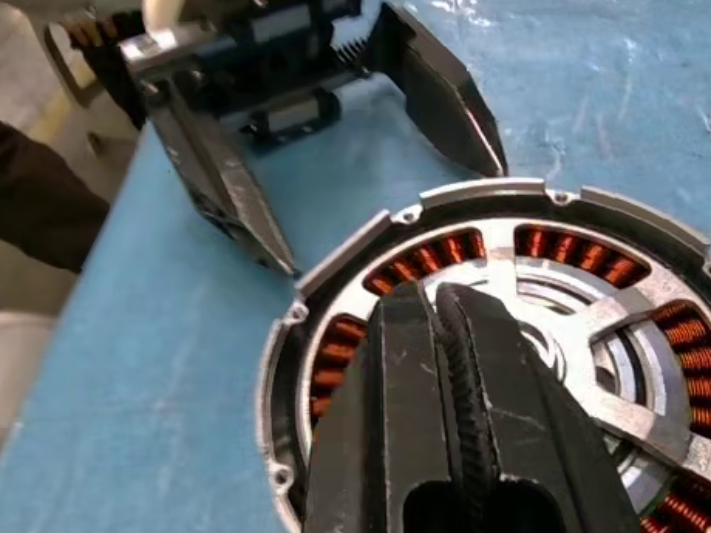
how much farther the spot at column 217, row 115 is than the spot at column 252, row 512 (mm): 53
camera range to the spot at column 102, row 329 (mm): 188
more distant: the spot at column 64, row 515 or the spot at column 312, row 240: spot at column 312, row 240
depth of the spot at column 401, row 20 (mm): 194
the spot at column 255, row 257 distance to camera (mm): 170
